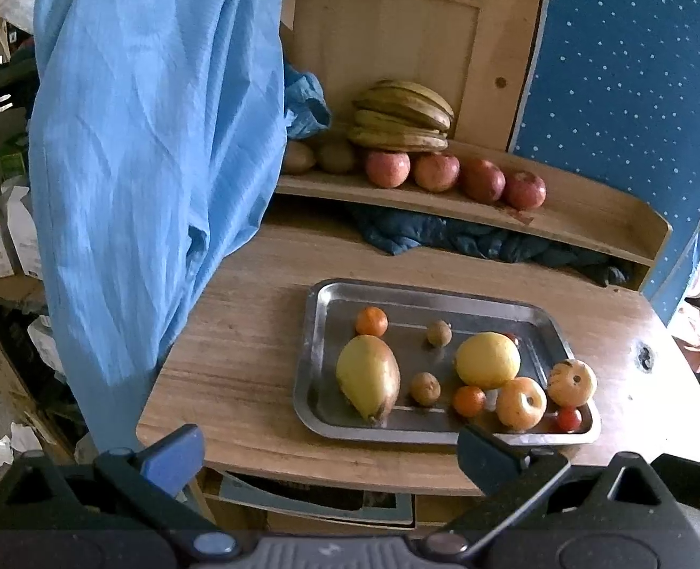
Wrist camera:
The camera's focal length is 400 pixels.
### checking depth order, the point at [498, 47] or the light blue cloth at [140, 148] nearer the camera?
The light blue cloth at [140, 148] is closest.

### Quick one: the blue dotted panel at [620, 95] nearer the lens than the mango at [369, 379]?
nope

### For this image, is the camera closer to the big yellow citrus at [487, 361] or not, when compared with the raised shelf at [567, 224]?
yep

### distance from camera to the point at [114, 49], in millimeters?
That's 217 millimeters.

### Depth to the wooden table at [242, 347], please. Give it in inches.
That's 14.2 inches.

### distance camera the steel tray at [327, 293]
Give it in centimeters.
About 42.2 centimeters.

